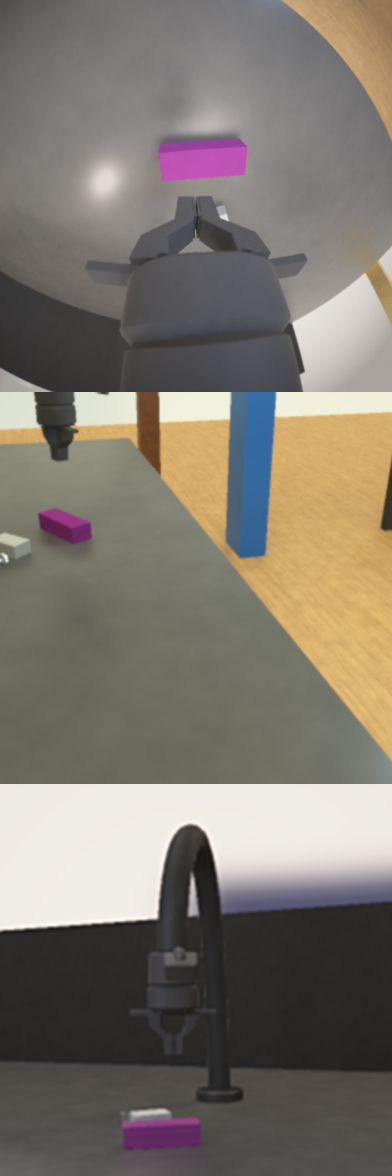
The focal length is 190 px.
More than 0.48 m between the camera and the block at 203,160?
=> no
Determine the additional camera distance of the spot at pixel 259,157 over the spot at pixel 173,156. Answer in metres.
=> 0.043 m
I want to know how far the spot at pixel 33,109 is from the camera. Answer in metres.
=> 0.171 m
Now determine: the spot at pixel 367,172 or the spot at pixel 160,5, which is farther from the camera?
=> the spot at pixel 367,172
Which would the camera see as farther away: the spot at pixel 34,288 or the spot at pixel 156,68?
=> the spot at pixel 34,288
